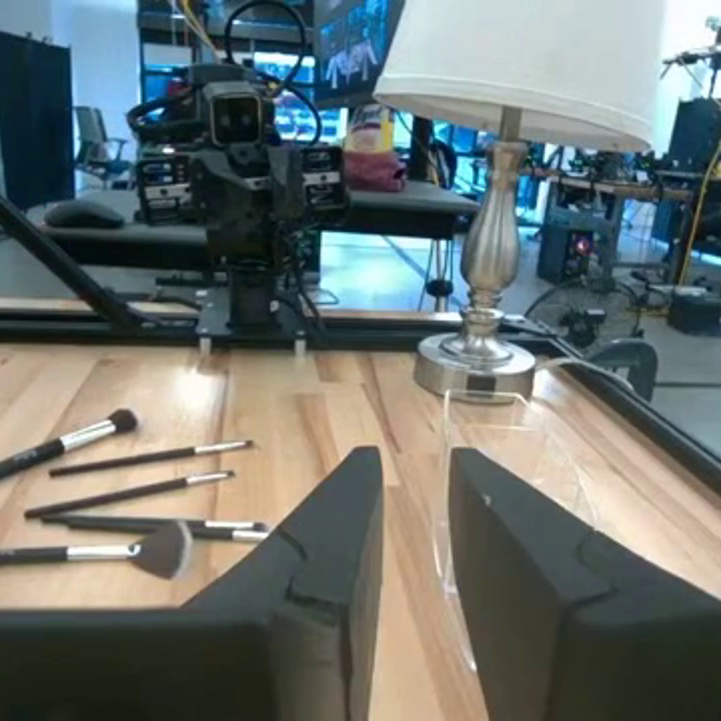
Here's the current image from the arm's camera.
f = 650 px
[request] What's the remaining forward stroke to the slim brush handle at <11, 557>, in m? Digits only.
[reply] 0.212
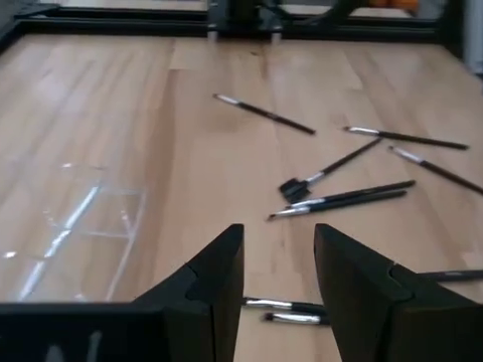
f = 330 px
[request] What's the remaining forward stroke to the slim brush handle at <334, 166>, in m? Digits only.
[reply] 0.228
